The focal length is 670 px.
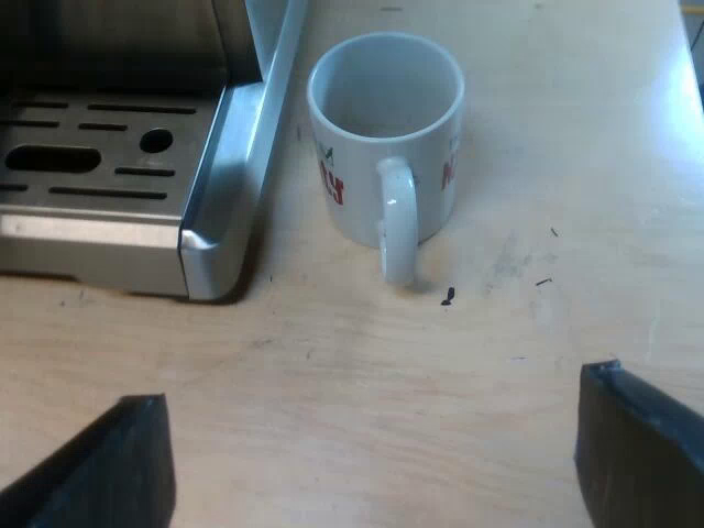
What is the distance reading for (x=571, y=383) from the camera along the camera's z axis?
355 millimetres

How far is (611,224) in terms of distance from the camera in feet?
1.34

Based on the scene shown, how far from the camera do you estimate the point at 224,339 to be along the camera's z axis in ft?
1.24

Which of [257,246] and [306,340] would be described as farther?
[257,246]

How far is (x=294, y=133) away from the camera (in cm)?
46.1

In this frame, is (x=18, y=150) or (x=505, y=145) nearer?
(x=18, y=150)

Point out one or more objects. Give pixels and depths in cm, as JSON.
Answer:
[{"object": "mug", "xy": [385, 143], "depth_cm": 33.1}, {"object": "drip tray", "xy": [99, 165], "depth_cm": 37.7}, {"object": "table", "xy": [330, 363], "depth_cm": 36.8}]

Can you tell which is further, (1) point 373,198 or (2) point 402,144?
(1) point 373,198

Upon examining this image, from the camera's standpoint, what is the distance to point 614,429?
0.10 m

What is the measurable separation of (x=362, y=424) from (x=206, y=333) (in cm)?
10.4

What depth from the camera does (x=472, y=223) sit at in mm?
413

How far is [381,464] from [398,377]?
48 millimetres

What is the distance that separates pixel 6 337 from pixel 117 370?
2.84 inches

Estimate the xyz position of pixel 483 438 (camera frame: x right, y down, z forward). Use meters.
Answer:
(0.061, 0.082, 0.341)

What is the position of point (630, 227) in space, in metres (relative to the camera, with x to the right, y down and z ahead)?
(0.161, -0.029, 0.407)

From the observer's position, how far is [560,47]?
49.5cm

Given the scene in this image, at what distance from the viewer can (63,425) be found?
357 mm
